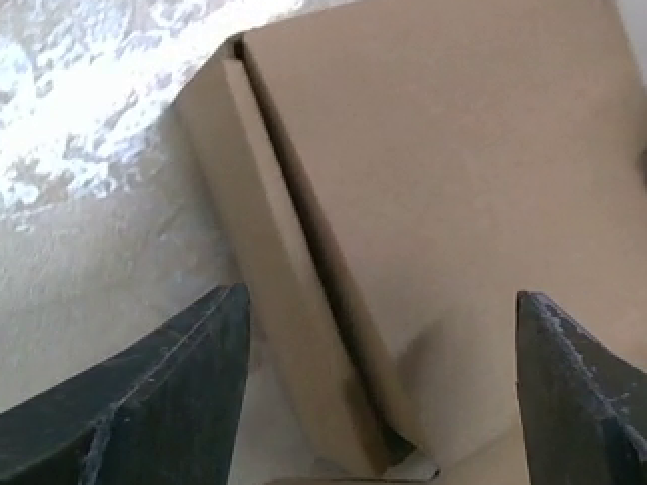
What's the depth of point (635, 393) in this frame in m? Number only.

0.091

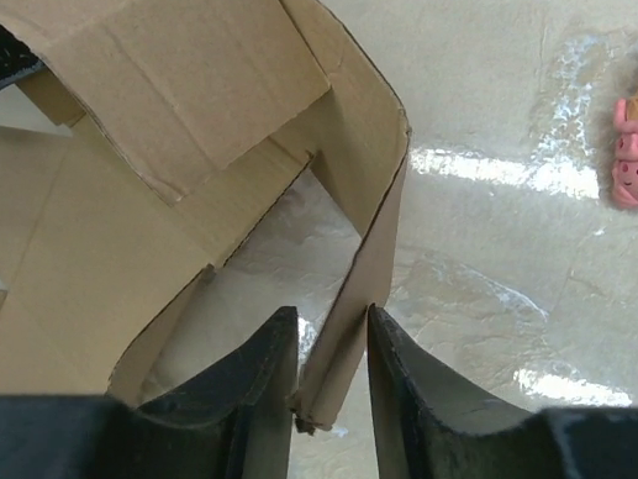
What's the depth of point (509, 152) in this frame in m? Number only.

0.239

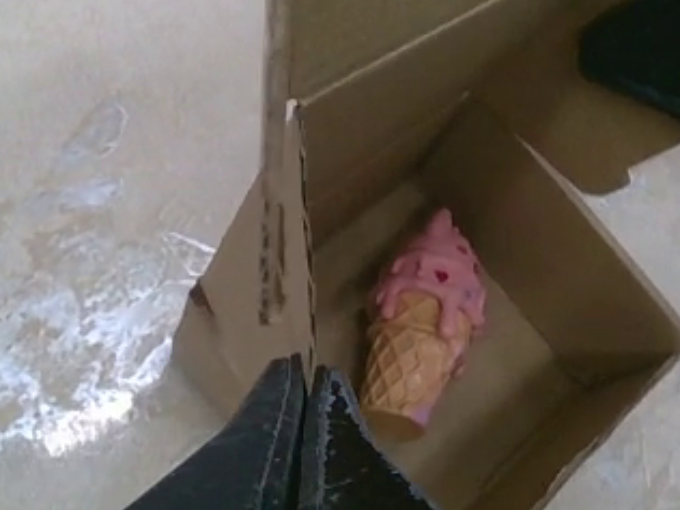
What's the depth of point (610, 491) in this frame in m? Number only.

0.289

